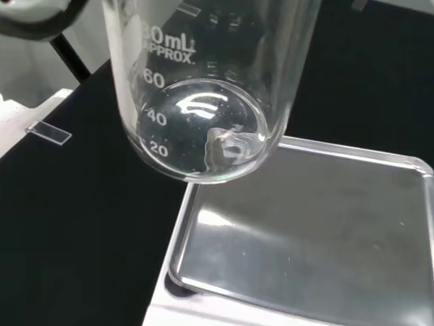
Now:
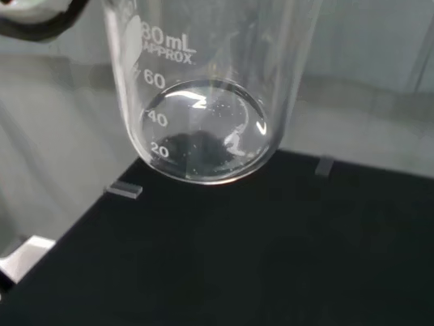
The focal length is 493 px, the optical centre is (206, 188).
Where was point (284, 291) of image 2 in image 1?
[321, 87]
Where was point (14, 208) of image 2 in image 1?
[45, 58]
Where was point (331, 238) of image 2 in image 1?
[363, 54]
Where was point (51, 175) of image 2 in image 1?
[83, 24]
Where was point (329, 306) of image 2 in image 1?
[357, 99]
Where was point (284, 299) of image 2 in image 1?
[320, 93]
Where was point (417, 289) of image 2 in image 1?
[431, 93]
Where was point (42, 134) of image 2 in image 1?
out of view
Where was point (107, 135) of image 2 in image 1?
out of view
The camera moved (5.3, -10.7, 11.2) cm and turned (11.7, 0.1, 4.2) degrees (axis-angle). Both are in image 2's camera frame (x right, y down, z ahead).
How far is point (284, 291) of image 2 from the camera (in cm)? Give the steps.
Match in image 1: (321, 87)
Lens distortion: small
Without the rotation = (321, 87) rotated by (-11.7, -0.1, -4.2) degrees = (314, 181)
Shift in y = 181 − 291 = -110 px
Pixels from centre = 181 − 188 = -7 px
Depth = (focal length × move down − pixels from centre × move ahead) / shift = (493 × (-10.7) − (-7) × 11.2) / (-110) = (-5275.1 − (-78.4)) / (-110) = -5196.7 / (-110) = 47.2 cm
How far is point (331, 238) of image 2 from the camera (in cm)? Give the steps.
Match in image 1: (363, 54)
Lens distortion: small
Without the rotation = (363, 54) rotated by (-11.7, -0.1, -4.2) degrees = (350, 147)
Shift in y = 147 − 238 = -91 px
Pixels from centre = 147 − 188 = -41 px
Depth = (focal length × move down − pixels from centre × move ahead) / shift = (493 × (-10.7) − (-41) × 11.2) / (-91) = (-5275.1 − (-459.2)) / (-91) = -4815.9 / (-91) = 52.9 cm
